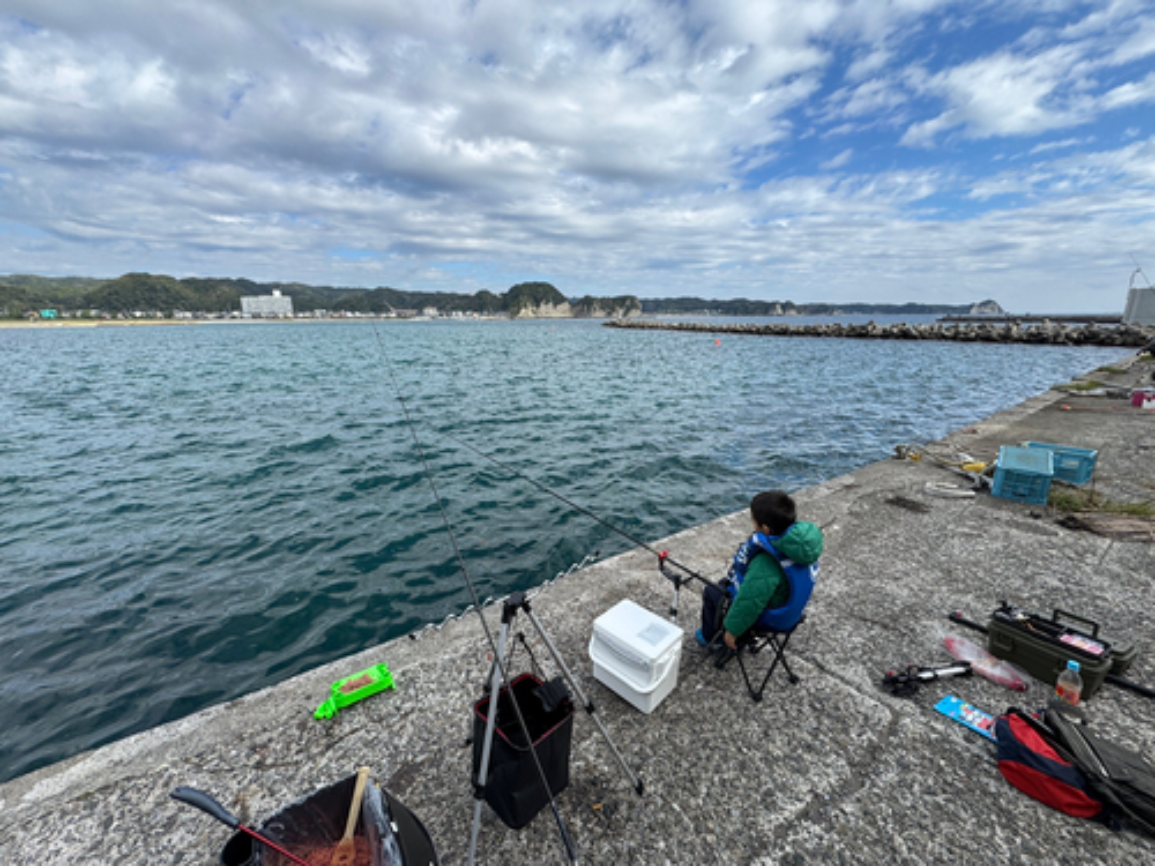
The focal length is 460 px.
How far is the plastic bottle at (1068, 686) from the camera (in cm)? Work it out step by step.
Opposite edges: (1075, 660), (1065, 703)
True size ≈ 35.4 cm
Apparent size = √((1075 - 1065)² + (703 - 660)²) = 44 px
Depth = focal length × true size / apparent size = 460 × 35.4 / 44 = 370.1 cm
